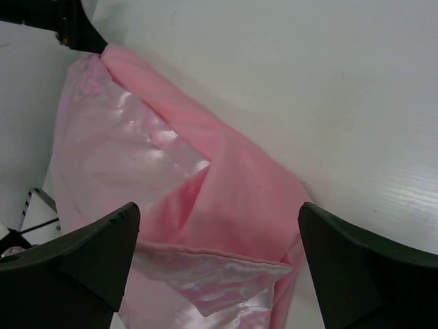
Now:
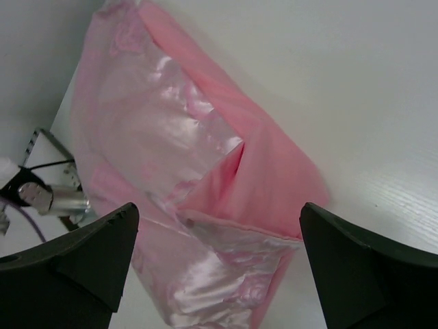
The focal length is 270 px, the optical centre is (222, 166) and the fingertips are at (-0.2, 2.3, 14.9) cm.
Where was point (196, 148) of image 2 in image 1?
[162, 179]
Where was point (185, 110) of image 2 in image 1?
[148, 141]
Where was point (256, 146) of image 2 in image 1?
[220, 164]
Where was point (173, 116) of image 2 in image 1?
[136, 150]
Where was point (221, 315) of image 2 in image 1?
out of view
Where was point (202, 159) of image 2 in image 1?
[168, 190]
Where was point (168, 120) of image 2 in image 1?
[131, 155]
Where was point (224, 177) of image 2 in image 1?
[185, 204]
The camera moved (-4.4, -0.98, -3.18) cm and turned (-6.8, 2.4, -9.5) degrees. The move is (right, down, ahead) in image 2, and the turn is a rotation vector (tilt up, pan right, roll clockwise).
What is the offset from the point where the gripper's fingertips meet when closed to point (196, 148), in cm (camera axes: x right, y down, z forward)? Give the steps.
Same point in image 1: (162, 179)
Lens distortion: small
Without the rotation = (162, 179) rotated by (6.8, -2.4, 9.5) degrees = (151, 136)
Disparity in x = 151 - 196 = -45 px
Pixels from centre = 151 - 222 = -71 px
Depth = (focal length · move right - pixels from centre · move ahead) / disparity = (270 · (-4.4) - (-71) · (-3.18)) / (-45) = (-1188 - 225.78) / (-45) = -1413.78 / (-45) = 31.4 cm
Right of the camera = (x - centre x) · depth / focal length = (196 - 222) · 31.4 / 270 = -3.0 cm
Down from the camera = (y - centre y) · depth / focal length = (148 - 166) · 31.4 / 270 = -2.1 cm
Offset = (right, down, depth) - fingertips = (-3.0, -2.1, 31.4) - (-0.2, 2.3, 14.9) = (-2.8, -4.4, 16.5) cm
If I closed now, would that point be between the fingertips? no
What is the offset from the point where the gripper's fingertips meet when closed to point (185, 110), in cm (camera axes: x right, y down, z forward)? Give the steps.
Same point in image 1: (148, 141)
Lens distortion: small
Without the rotation = (148, 141) rotated by (6.8, -2.4, 9.5) degrees = (142, 94)
Disparity in x = 142 - 185 = -43 px
Pixels from centre = 142 - 222 = -80 px
Depth = (focal length · move right - pixels from centre · move ahead) / disparity = (270 · (-4.4) - (-80) · (-3.18)) / (-43) = (-1188 - 254.4) / (-43) = -1442.4 / (-43) = 33.5 cm
Right of the camera = (x - centre x) · depth / focal length = (185 - 222) · 33.5 / 270 = -4.6 cm
Down from the camera = (y - centre y) · depth / focal length = (110 - 166) · 33.5 / 270 = -6.9 cm
Offset = (right, down, depth) - fingertips = (-4.6, -6.9, 33.5) - (-0.2, 2.3, 14.9) = (-4.4, -9.2, 18.6) cm
If I closed now, would that point be between the fingertips? no
